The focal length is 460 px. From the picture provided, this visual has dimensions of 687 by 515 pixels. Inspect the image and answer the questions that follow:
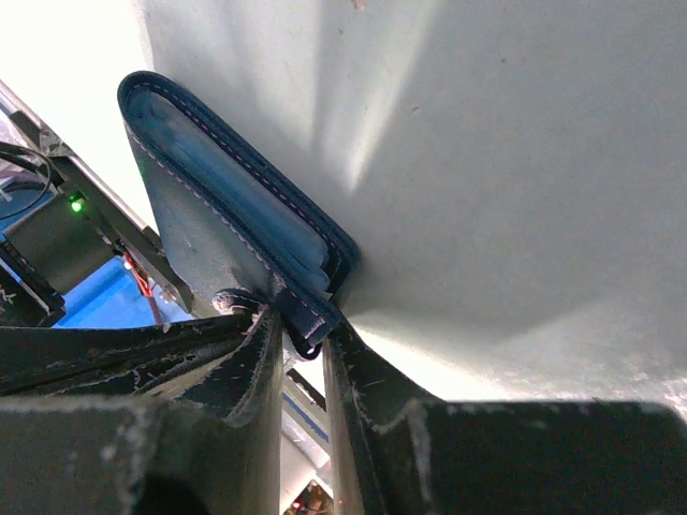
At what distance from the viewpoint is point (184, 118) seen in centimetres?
11.1

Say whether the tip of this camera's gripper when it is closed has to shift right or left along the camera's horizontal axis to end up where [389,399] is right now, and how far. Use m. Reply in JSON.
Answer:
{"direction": "right", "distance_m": 0.020}

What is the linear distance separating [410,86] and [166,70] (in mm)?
75

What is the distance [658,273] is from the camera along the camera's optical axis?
58mm

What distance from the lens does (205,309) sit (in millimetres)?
340

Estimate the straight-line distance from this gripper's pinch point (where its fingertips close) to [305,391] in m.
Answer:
0.14

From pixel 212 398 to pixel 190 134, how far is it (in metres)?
0.07

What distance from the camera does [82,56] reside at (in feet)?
0.49

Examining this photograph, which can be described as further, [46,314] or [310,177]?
[46,314]

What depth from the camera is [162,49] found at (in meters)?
0.11

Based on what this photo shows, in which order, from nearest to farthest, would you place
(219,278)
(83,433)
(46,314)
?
(83,433), (219,278), (46,314)

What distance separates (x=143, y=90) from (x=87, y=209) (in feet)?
0.82

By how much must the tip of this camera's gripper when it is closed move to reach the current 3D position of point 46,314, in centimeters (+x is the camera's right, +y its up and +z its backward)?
(-19.2, -2.2, -15.2)

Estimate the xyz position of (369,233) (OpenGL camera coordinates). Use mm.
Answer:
(5, 5, -98)

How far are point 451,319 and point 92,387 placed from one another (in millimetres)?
83

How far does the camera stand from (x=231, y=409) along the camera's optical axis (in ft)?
0.23

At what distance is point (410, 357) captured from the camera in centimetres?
12.9

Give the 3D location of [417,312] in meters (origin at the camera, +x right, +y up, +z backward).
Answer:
(0.017, -0.013, -0.108)

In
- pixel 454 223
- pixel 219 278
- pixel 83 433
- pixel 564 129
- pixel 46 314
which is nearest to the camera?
pixel 83 433

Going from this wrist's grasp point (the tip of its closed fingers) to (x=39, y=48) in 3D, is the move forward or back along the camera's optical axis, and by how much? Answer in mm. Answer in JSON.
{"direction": "forward", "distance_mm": 30}

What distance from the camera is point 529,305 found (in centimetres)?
7.8

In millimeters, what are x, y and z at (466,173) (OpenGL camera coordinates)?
(17, 12, -67)

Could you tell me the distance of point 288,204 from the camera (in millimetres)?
107

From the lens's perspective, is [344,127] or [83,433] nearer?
[83,433]

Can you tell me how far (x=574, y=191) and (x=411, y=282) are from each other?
4.7 centimetres

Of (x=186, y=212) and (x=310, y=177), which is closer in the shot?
(x=310, y=177)

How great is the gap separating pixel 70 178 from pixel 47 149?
0.03 metres
